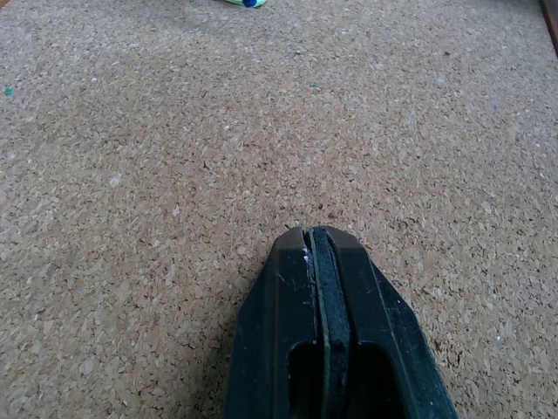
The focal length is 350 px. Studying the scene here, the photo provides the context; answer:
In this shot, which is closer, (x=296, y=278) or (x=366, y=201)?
(x=296, y=278)

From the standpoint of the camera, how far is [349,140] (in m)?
0.129

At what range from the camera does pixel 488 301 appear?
0.101 metres

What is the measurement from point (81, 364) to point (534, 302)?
127 mm

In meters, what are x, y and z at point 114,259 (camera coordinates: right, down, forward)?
(-0.047, 0.014, 0.098)

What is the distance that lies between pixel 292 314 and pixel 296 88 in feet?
0.345

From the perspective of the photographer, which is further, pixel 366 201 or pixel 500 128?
pixel 500 128

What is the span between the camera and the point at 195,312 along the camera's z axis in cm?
9.2

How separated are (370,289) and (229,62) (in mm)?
118

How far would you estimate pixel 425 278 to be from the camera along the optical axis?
10.3 cm

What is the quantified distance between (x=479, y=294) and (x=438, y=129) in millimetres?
67

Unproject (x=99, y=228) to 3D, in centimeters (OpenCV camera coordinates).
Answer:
(-5.4, 0.5, 10.3)

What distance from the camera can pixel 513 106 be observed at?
147mm

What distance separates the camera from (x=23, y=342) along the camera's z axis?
86mm

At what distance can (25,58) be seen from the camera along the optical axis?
0.139 meters

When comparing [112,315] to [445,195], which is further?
[445,195]

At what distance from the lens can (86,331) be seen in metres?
0.088
